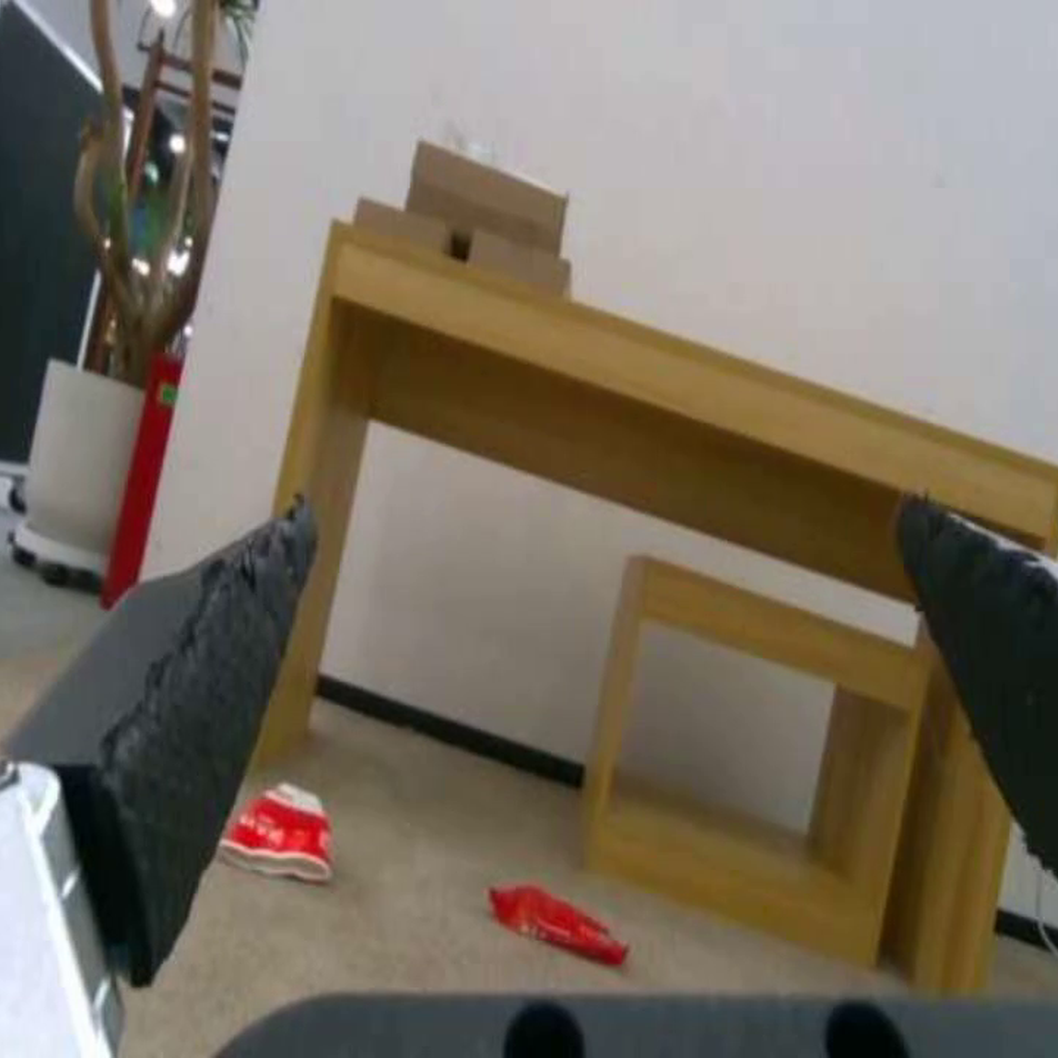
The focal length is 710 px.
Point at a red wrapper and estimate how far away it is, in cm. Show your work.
Position in the image: (523, 908)
Edge pixels: (489, 893), (627, 952)
Apparent size = √((627 - 489)² + (952 - 893)²) = 150 px
Physical size ≈ 21.7 cm
Depth = focal length · physical size / apparent size = 710 · 21.7 / 150 = 102.7 cm
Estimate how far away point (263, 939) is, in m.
0.867
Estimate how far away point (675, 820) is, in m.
1.511
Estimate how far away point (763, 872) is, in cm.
138.6
